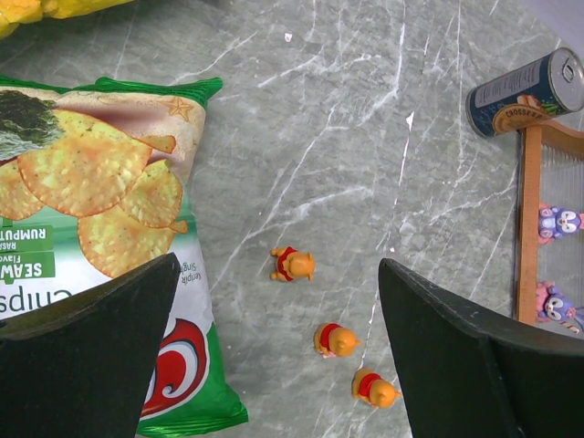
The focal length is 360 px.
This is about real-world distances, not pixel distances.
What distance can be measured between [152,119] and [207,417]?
20.9 cm

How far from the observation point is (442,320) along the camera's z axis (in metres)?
0.085

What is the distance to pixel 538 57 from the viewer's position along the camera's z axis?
568mm

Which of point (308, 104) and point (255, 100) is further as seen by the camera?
point (308, 104)

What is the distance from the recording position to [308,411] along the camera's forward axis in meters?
0.351

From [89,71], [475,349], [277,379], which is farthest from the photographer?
[277,379]

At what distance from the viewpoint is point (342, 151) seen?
39.0 centimetres

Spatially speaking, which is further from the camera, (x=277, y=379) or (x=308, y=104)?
(x=308, y=104)

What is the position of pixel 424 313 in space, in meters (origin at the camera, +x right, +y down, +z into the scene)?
(0.036, 0.025, 0.095)

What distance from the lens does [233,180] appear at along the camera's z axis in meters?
0.335

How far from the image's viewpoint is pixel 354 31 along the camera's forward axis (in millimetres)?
410

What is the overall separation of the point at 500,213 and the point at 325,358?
0.328m

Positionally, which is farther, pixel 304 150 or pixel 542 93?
pixel 542 93

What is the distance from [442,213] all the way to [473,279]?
0.100m

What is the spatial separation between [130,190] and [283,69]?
0.734ft

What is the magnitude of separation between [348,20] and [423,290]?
39.5 centimetres

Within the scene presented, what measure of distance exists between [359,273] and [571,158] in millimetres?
454

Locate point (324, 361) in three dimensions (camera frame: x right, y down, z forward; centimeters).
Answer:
(3.4, 14.3, 36.2)

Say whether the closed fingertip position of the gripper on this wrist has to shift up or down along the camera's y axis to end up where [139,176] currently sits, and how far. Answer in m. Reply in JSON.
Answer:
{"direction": "up", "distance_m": 0.045}

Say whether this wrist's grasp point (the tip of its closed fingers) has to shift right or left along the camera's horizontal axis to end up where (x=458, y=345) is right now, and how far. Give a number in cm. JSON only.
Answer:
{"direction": "right", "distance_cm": 4.2}

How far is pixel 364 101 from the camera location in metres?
0.408

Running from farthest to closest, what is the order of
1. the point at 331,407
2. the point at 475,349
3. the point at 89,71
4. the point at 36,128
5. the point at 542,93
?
the point at 542,93, the point at 331,407, the point at 89,71, the point at 36,128, the point at 475,349

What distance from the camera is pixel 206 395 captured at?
0.241m

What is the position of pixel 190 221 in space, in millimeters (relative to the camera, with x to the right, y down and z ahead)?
(-70, 0, 249)

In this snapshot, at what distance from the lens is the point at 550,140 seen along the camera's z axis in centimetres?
53.7

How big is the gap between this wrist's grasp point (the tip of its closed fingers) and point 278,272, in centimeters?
18.9

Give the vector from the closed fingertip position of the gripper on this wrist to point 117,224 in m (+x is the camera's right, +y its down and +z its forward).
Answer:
(-0.096, -0.016, 0.060)
